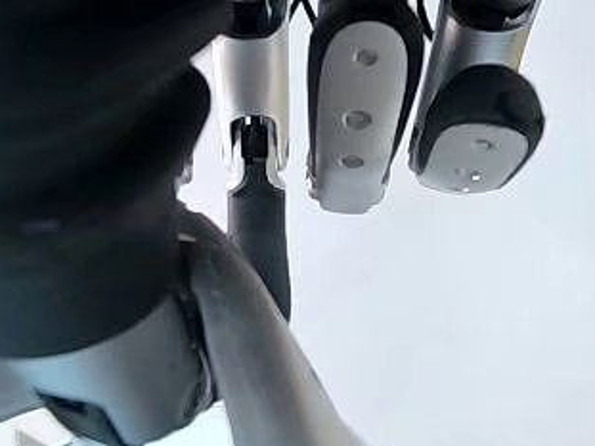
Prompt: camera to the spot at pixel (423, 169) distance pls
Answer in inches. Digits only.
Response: 5

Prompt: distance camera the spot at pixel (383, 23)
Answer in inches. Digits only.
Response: 4

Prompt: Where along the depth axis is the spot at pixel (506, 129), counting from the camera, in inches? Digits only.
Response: 4

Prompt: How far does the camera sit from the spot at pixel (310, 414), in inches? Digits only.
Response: 3

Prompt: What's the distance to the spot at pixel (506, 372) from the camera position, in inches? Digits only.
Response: 16

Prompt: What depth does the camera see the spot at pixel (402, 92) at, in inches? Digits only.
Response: 4

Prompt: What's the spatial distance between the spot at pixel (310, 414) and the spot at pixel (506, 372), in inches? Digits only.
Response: 14

